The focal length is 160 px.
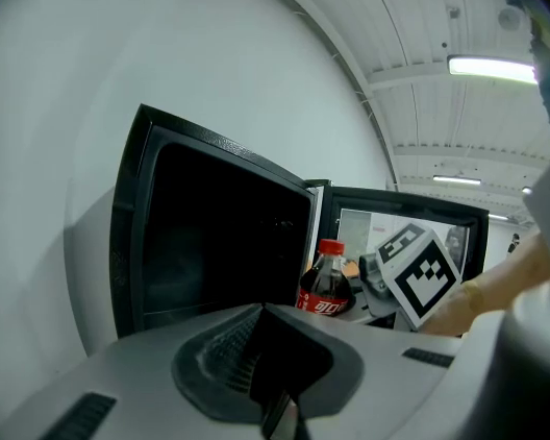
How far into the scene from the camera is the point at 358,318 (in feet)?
0.47

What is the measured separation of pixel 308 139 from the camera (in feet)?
3.19

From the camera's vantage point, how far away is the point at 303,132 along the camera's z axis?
930 millimetres

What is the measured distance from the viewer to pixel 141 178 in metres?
0.13

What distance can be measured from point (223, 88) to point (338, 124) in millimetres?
1114

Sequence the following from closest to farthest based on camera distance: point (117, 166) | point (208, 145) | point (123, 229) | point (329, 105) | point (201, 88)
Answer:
point (123, 229)
point (208, 145)
point (117, 166)
point (201, 88)
point (329, 105)

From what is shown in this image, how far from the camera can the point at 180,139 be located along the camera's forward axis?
157 mm

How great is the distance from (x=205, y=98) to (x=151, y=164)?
56.5cm

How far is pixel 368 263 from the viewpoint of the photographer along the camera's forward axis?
0.18m

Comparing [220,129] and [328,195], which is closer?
[328,195]

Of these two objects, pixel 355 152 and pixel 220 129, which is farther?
pixel 355 152

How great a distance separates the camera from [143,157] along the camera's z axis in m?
0.13

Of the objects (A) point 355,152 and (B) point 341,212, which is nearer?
(B) point 341,212

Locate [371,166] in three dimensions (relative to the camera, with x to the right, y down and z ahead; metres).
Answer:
(1.423, -0.793, 2.113)

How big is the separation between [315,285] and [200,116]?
25.57 inches

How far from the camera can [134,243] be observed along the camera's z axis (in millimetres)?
127

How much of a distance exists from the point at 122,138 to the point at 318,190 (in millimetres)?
587

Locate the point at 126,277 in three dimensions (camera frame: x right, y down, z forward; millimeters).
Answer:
(-159, 62, 121)

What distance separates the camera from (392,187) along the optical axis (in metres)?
3.99

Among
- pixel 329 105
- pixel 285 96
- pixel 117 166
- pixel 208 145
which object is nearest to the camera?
pixel 208 145

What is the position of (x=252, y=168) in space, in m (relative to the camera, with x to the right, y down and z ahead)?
(-0.035, -0.082, 0.242)

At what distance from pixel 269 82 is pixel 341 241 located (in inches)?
34.56

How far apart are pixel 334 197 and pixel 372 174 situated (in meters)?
2.35
